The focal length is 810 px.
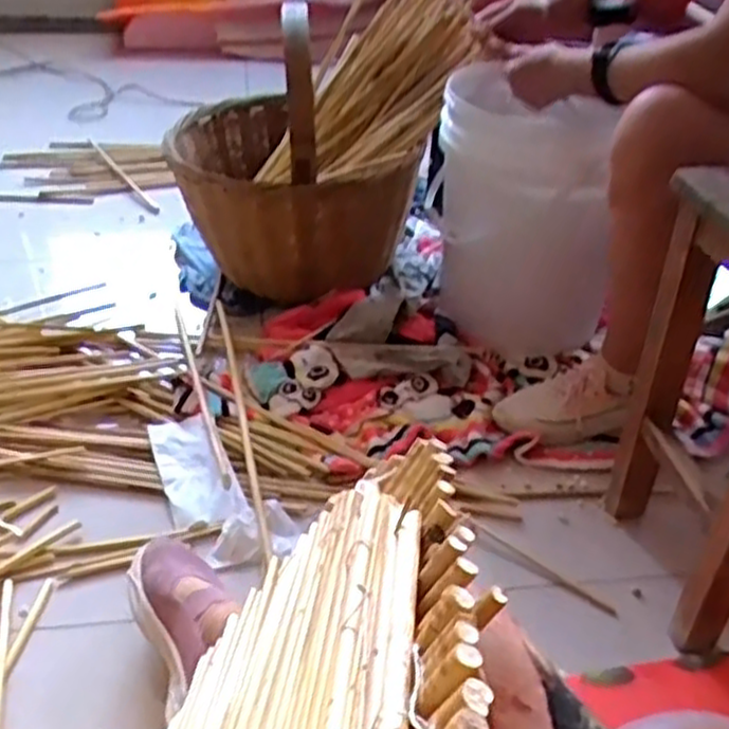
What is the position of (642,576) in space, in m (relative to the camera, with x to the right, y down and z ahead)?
(0.328, 0.250, 0.953)

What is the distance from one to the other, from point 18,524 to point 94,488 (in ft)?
0.315

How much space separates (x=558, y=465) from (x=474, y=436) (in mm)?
118

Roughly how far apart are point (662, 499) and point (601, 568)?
159 mm

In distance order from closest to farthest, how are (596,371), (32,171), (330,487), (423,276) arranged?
(330,487)
(596,371)
(423,276)
(32,171)

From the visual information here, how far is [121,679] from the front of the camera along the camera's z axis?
2.615ft

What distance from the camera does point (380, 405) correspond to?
1.140m

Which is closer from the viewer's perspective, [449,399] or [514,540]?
[514,540]

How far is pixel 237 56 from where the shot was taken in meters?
2.175

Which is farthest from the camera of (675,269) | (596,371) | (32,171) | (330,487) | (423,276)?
(32,171)

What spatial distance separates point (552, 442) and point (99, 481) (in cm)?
59.8

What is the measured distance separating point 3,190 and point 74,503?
922 mm

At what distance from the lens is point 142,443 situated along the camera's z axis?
41.28 inches

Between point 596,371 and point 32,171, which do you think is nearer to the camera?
point 596,371

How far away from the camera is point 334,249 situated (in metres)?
1.261

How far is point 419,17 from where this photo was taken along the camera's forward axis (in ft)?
3.717

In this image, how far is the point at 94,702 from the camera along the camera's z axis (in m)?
0.774

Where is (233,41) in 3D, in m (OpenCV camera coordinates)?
(-0.349, -0.860, 2.171)

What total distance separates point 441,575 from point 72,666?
2.210ft

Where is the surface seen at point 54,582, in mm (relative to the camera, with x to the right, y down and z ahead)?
(-337, 237, 883)

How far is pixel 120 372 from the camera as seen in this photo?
117.4cm

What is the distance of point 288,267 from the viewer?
1274 millimetres

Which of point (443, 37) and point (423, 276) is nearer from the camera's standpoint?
point (443, 37)
